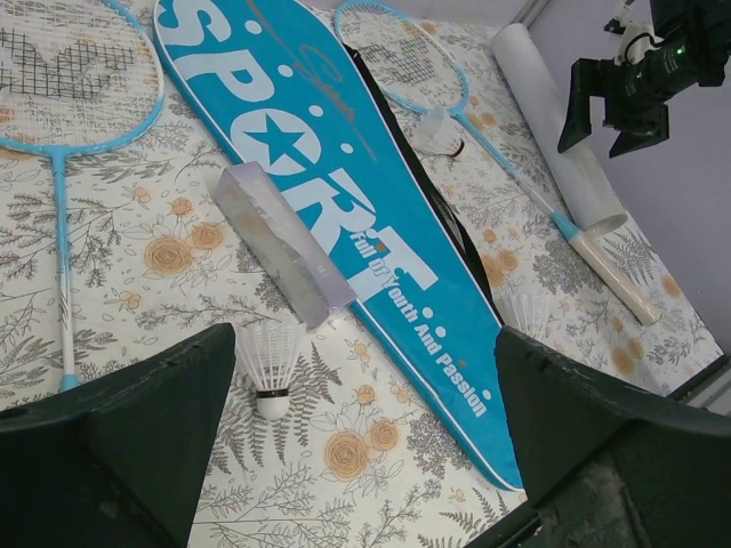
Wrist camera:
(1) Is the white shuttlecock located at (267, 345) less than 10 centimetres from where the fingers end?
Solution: no
